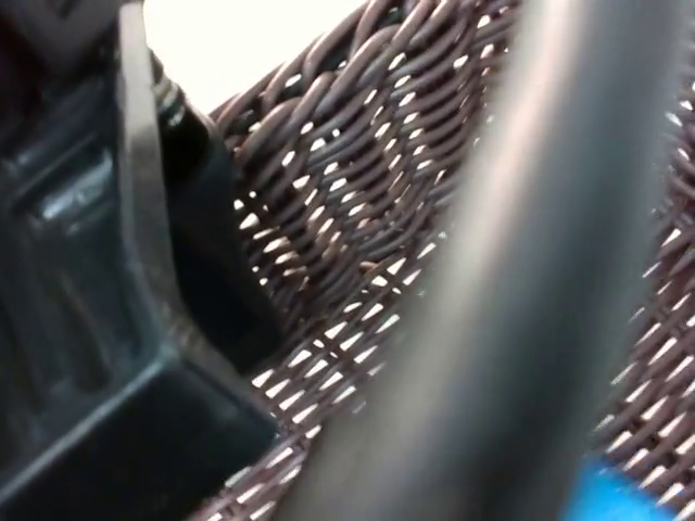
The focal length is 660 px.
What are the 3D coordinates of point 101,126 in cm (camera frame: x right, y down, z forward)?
(-2.8, -1.7, 7.6)

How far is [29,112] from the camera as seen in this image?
0.078 meters

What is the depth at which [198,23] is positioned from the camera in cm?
42.1

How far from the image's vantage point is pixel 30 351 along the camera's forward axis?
0.060 meters

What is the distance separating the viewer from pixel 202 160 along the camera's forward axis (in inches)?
5.25

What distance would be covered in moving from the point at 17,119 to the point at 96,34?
0.051ft

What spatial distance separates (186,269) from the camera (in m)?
0.145

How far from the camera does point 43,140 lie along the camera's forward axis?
0.249 ft

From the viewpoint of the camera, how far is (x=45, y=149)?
76 millimetres

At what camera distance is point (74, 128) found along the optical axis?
0.250 ft

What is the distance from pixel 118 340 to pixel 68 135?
30 mm

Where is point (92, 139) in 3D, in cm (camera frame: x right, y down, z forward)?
(-2.9, -1.6, 7.5)

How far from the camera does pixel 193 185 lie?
133mm

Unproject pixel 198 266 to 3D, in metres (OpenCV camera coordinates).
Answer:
(-0.032, -0.003, 0.144)
